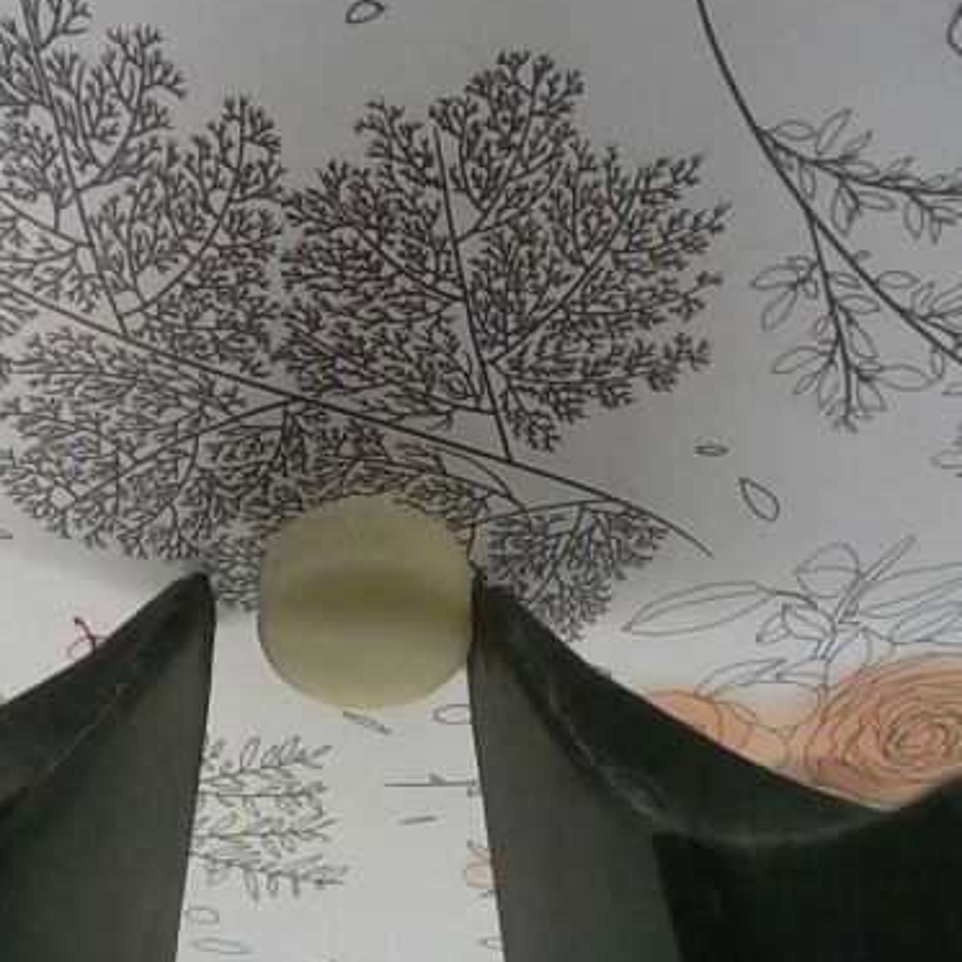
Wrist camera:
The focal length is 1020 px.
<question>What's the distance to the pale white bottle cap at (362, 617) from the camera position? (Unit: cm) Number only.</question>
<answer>13.6</answer>
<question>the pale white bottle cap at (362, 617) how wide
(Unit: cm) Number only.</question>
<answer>2.8</answer>
